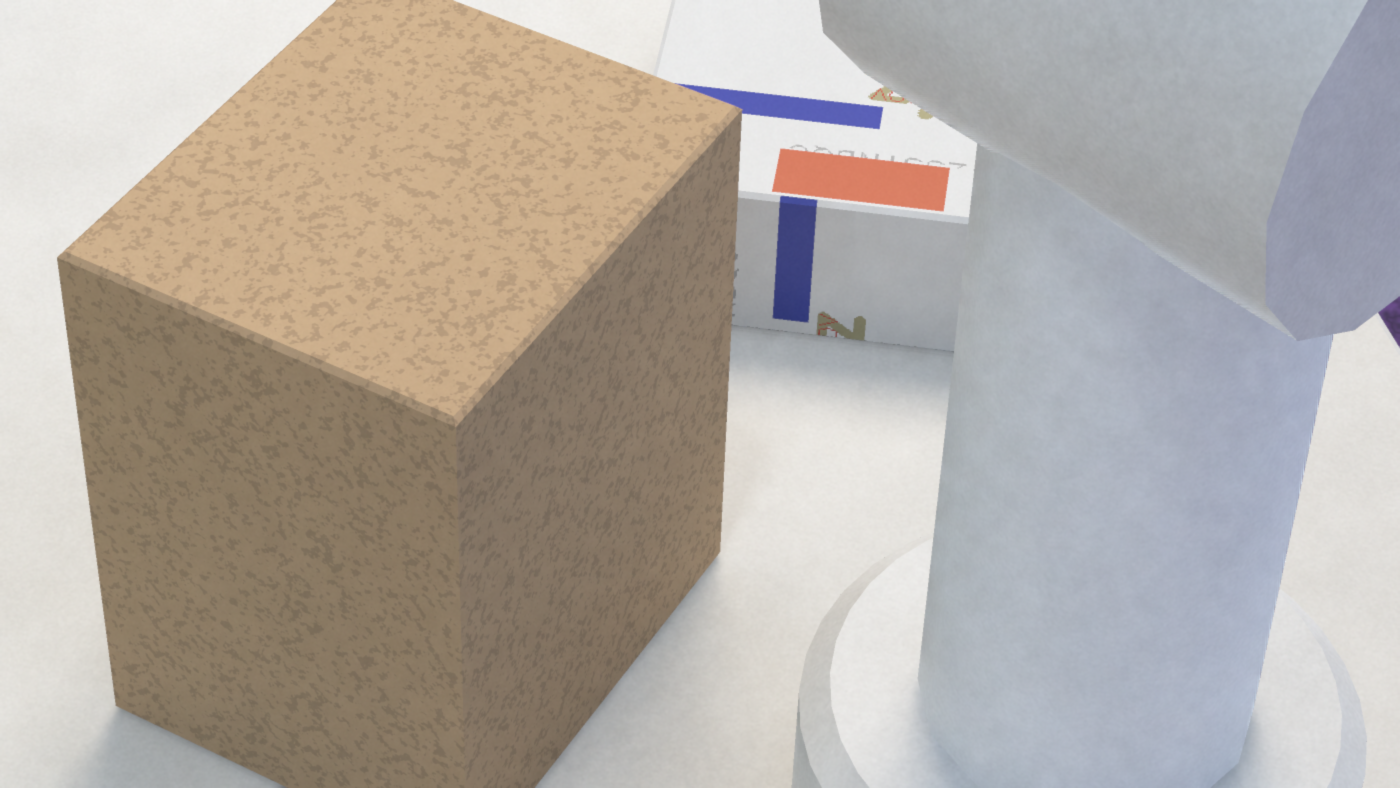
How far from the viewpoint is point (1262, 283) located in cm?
35.5

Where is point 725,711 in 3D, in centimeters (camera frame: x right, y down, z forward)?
(0.4, 4.7, 50.3)

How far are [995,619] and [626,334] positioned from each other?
0.067 meters

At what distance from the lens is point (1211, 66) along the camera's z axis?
0.346 metres

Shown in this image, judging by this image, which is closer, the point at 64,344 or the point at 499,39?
the point at 499,39

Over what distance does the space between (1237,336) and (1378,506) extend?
0.524 feet

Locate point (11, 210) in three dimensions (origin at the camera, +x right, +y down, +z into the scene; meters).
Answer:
(-0.117, -0.031, 0.580)

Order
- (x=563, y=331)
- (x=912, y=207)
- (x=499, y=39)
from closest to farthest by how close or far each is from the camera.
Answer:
1. (x=563, y=331)
2. (x=499, y=39)
3. (x=912, y=207)

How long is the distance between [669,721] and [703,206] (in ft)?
0.269

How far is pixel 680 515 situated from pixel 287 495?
0.253 ft

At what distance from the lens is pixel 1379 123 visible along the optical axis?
35.4cm

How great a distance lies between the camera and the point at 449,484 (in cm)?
42.6

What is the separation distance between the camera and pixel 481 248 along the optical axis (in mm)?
442

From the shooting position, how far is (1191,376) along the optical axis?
39.0 centimetres

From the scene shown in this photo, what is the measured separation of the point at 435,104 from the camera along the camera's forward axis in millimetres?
463

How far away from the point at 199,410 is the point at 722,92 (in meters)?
0.147

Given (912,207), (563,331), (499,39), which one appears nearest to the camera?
(563,331)

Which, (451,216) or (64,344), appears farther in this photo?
(64,344)

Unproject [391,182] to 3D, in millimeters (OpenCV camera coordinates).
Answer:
(-41, -28, 451)

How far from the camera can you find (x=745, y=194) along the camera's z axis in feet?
1.786

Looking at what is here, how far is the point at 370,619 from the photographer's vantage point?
453mm

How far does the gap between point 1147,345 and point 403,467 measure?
9.9cm
